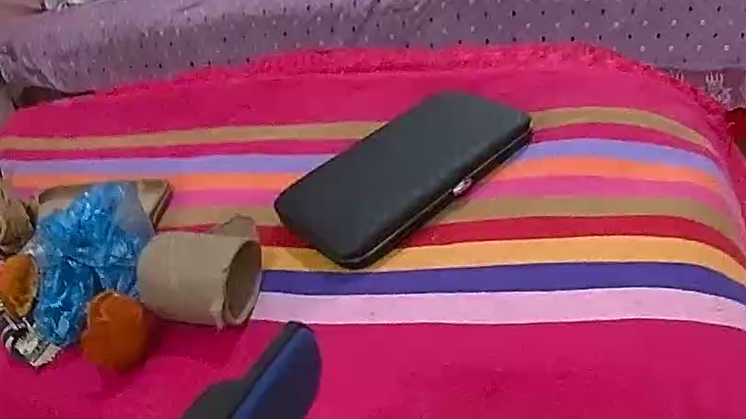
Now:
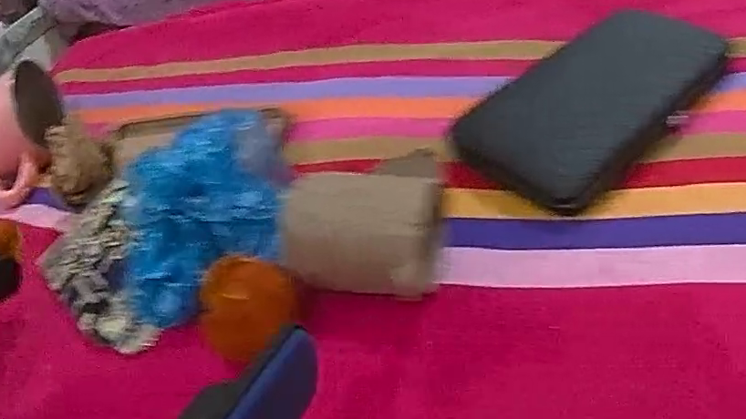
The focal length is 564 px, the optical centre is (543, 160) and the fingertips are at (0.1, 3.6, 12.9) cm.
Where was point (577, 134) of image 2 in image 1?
[370, 202]
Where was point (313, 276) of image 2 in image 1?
[160, 309]
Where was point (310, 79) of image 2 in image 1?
[191, 155]
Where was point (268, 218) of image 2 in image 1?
[133, 265]
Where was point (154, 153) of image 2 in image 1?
[56, 213]
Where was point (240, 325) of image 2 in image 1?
[105, 342]
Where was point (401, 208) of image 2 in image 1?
[221, 259]
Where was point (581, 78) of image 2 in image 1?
[384, 155]
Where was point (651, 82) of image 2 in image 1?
[443, 156]
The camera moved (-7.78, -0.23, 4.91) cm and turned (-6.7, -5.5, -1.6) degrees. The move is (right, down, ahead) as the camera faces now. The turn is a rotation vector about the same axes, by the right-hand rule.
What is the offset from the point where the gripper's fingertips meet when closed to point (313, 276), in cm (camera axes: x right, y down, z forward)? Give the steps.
Same point in image 1: (160, 309)
Lens distortion: too large to triangulate
Estimated depth ≈ 18.5 cm
Right of the camera ≈ -8.2 cm
Down from the camera ≈ 4.1 cm
From the fingertips = (right, down, depth) − fingertips = (-8.2, 4.1, 18.5) − (0.1, 3.6, 12.9) = (-8.3, 0.5, 5.6) cm
Between the fingers? no
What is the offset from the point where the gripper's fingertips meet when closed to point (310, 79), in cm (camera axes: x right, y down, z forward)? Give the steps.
Same point in image 1: (191, 155)
Lens distortion: too large to triangulate
Estimated depth ≈ 32.9 cm
Right of the camera ≈ -14.6 cm
Down from the camera ≈ -5.0 cm
From the fingertips = (right, down, depth) − fingertips = (-14.6, -5.0, 32.9) − (0.1, 3.6, 12.9) = (-14.7, -8.6, 20.0) cm
Between the fingers? no
